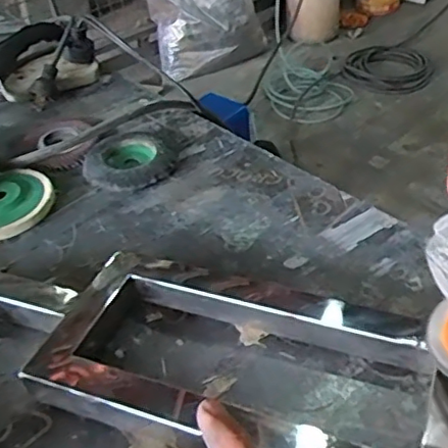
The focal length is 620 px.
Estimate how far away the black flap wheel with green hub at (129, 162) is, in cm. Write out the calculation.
Opposite edges: (82, 174), (175, 151)
Real span ~ 9.7 cm
Span in pixels = sqrt((175 - 82)**2 + (174 - 151)**2) = 96 px
Distance from the camera = focal length * real span / span in pixels = 620 * 9.7 / 96 = 62.6 cm
